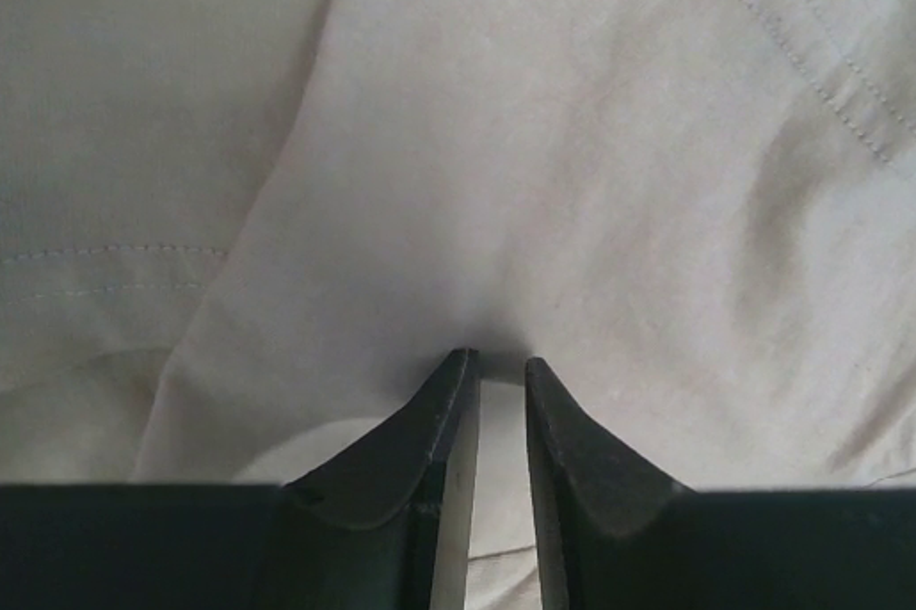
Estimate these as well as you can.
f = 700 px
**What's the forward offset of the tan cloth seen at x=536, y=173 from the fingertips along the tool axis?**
About 2.0 cm

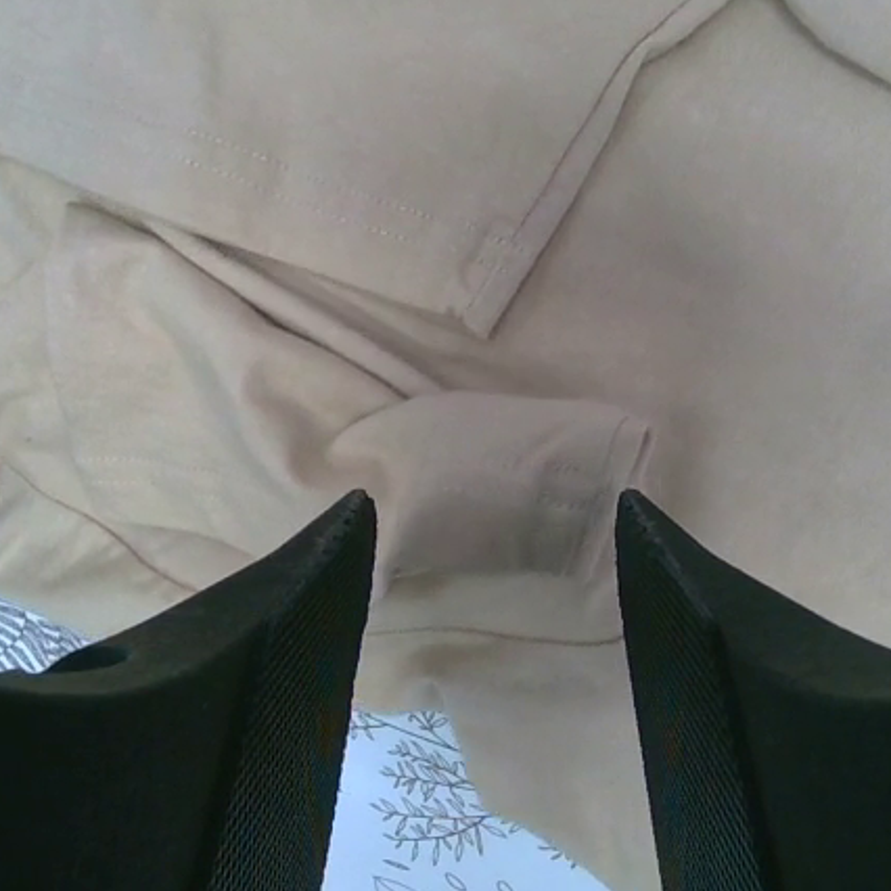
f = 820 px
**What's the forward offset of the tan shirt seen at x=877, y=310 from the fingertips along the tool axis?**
About 5.0 cm

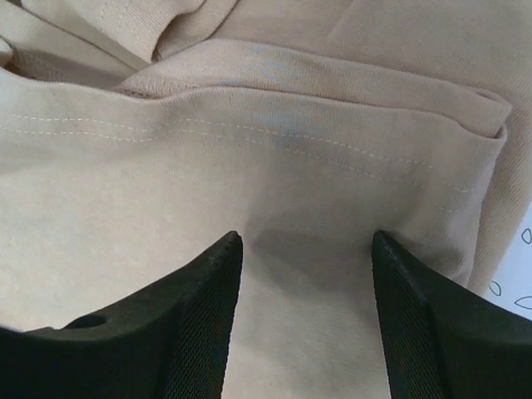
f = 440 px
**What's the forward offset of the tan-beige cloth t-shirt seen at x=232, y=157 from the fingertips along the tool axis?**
About 1.7 cm

